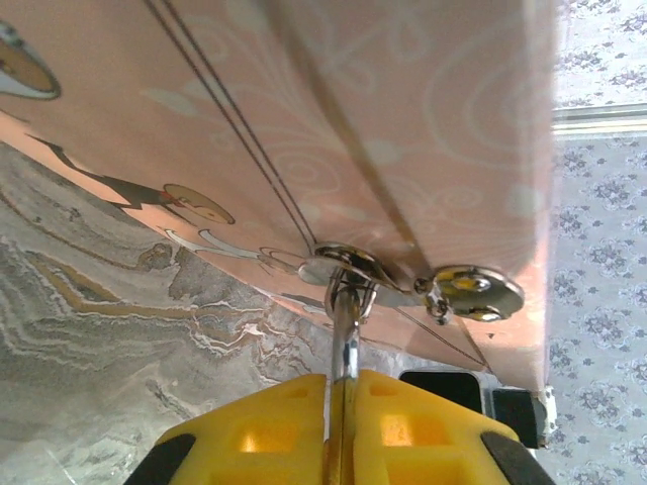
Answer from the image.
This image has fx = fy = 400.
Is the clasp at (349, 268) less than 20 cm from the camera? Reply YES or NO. YES
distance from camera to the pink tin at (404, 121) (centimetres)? 4.4 cm
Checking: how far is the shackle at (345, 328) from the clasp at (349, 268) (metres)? 0.013 m
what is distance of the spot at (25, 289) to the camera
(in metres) 0.075 m
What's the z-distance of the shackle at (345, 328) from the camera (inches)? 3.3 in
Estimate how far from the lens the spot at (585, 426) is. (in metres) 0.595 m
